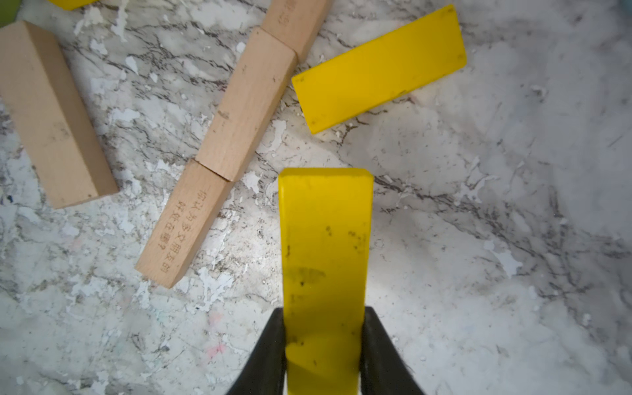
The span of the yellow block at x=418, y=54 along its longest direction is nine centimetres.
